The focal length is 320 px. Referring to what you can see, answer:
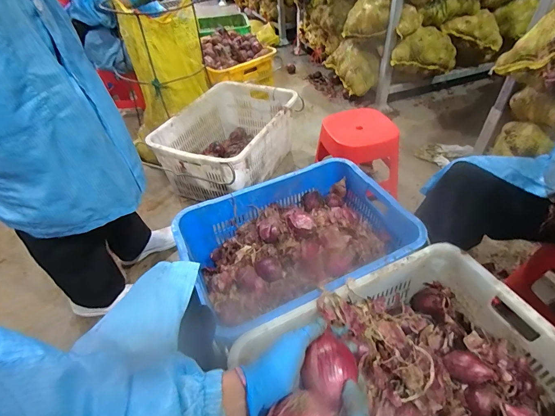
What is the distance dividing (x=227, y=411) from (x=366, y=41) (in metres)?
1.915

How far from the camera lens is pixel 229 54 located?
1.857 m

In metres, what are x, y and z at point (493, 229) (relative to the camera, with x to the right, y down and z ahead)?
(0.563, 0.056, 0.821)

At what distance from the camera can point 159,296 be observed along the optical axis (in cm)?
59.8

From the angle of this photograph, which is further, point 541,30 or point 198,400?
point 541,30

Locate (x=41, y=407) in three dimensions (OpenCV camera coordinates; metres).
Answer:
(-0.205, 0.174, 0.286)

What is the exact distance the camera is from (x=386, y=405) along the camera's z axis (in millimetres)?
636

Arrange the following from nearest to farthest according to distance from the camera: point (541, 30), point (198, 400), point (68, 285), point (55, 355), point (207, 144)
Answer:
point (55, 355) < point (198, 400) < point (68, 285) < point (541, 30) < point (207, 144)

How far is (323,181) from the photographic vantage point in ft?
3.555

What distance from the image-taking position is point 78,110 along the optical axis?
637 millimetres

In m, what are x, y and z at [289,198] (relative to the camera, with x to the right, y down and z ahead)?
(0.043, -0.032, 1.092)

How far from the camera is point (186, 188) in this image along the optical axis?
1.343 metres

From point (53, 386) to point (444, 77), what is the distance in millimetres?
2218

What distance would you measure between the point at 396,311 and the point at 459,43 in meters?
1.712

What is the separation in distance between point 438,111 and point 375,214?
1213 millimetres

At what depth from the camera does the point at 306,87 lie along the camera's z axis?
2205 millimetres

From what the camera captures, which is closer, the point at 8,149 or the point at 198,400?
the point at 198,400

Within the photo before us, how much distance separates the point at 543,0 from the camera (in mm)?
1008

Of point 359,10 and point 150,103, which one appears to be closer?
point 150,103

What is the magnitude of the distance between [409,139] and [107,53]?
1585 millimetres

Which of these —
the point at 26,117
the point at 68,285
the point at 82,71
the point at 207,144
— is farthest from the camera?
the point at 207,144

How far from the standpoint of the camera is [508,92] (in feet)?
3.849

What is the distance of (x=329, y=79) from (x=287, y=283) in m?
1.714
